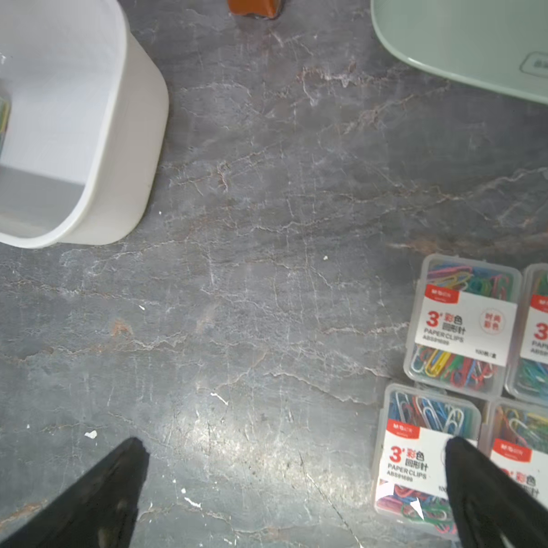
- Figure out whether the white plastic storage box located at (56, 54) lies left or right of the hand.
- For the white plastic storage box located at (56, 54), it's left.
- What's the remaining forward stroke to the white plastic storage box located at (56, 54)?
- That'd be 25 centimetres.
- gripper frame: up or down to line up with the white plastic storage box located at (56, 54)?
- In the gripper frame, the vertical direction toward the white plastic storage box located at (56, 54) is up.
